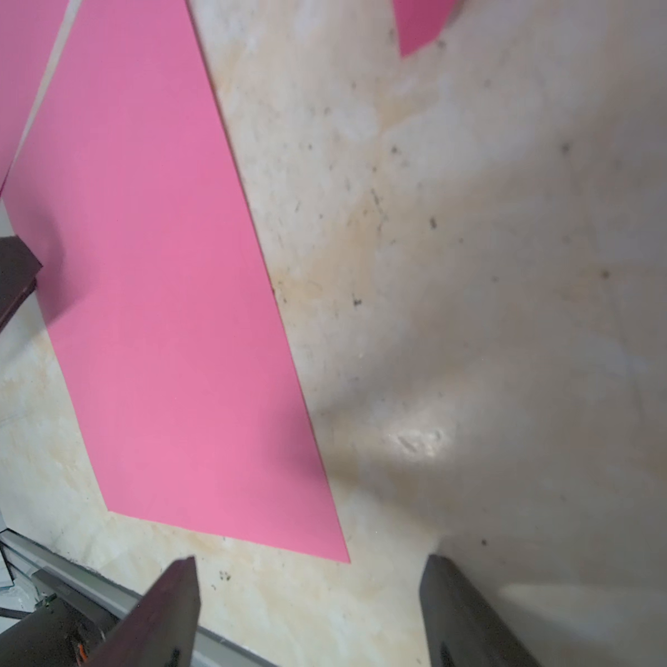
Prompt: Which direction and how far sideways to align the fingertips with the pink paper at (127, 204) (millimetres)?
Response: 68 to the left

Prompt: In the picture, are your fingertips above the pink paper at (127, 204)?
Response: No.

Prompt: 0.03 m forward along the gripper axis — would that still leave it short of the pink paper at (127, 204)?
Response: Yes.

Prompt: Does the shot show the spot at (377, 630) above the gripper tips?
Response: No.

